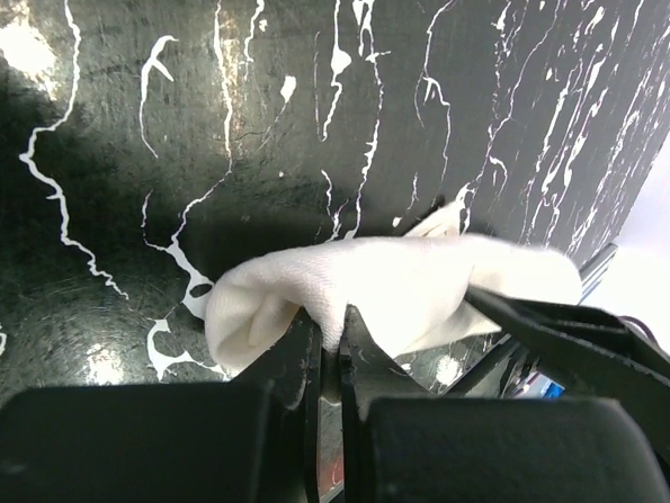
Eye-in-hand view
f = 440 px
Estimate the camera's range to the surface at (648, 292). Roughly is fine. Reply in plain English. The surface at (648, 292) is at a depth of 742 mm.
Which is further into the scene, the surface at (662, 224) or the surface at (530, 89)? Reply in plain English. Given the surface at (662, 224) and the surface at (530, 89), the farther one from the lens is the surface at (662, 224).
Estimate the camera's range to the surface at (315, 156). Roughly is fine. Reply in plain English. The surface at (315, 156) lies at roughly 146 mm from the camera.
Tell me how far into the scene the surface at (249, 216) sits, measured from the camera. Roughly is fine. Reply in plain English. Along the camera's viewing axis, the surface at (249, 216) is 137 mm out.
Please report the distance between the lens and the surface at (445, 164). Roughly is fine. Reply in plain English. The range from the camera to the surface at (445, 164) is 208 mm.
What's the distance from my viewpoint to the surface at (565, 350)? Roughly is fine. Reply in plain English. From the lens, the surface at (565, 350) is about 176 mm away.
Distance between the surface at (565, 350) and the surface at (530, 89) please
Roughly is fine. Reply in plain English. The Euclidean distance from the surface at (565, 350) to the surface at (530, 89) measures 143 mm.
